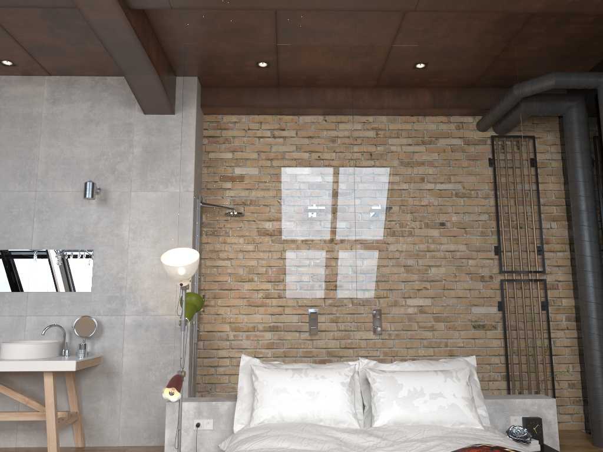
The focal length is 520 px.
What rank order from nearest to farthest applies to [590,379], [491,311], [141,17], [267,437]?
[267,437] → [141,17] → [491,311] → [590,379]

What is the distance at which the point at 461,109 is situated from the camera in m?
4.36

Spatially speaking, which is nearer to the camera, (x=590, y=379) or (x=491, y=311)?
(x=491, y=311)

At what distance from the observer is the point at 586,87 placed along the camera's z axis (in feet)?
14.3

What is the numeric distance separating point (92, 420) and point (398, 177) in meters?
3.32

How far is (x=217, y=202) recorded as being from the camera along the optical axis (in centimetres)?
418

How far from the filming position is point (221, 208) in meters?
4.18

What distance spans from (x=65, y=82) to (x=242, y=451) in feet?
12.6

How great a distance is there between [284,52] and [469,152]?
5.75 ft

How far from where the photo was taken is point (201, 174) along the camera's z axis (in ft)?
13.8

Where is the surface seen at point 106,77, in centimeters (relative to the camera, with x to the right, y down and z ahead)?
(-187, -142, 499)

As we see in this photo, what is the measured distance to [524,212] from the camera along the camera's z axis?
4.24 meters

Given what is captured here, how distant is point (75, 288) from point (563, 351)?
4.66 metres

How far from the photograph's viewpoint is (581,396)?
16.5 feet

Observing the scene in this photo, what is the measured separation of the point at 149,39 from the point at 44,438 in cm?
345

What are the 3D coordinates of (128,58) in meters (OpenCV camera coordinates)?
(-1.34, -1.29, 4.03)

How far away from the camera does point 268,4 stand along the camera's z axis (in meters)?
3.46

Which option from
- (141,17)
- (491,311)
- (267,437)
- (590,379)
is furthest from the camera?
(590,379)

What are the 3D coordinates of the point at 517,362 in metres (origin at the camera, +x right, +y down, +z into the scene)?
(1.68, 1.06, 4.04)

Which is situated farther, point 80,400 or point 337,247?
point 80,400

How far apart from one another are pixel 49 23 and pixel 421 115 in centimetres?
305

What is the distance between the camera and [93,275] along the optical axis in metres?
4.69

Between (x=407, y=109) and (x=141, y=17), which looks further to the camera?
(x=407, y=109)
